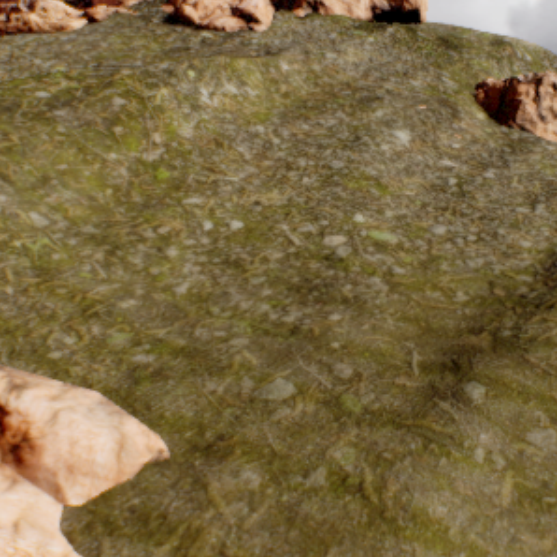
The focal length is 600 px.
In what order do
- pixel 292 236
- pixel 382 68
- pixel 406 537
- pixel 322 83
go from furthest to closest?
1. pixel 382 68
2. pixel 322 83
3. pixel 292 236
4. pixel 406 537

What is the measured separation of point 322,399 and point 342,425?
63.2 inches

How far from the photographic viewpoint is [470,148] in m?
46.2

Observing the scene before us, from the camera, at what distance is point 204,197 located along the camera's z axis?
120 ft

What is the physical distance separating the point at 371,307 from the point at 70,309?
12187 millimetres

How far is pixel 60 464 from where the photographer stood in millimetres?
17196

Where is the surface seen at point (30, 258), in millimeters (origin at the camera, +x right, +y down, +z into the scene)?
(-10546, -1069, 29073)

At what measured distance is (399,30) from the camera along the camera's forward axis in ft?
234

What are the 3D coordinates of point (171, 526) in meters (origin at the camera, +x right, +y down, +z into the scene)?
(-2.42, 5.94, 16.02)

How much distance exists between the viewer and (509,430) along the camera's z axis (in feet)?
59.1

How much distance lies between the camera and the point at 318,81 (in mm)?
57325

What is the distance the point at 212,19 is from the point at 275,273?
177 ft

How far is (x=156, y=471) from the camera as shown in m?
18.0

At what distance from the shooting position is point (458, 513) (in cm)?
1546

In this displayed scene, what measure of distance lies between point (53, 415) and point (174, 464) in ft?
11.3

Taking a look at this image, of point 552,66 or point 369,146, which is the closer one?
point 369,146

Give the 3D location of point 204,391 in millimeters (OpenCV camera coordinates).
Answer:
(-2266, 3673, 21370)

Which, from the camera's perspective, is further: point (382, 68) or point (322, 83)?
point (382, 68)

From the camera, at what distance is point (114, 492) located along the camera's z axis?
685 inches

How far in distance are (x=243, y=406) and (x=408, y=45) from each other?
61.2 m

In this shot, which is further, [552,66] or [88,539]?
[552,66]

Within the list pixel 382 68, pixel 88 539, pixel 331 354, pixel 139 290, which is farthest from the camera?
pixel 382 68

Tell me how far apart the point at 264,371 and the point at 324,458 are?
5.34m
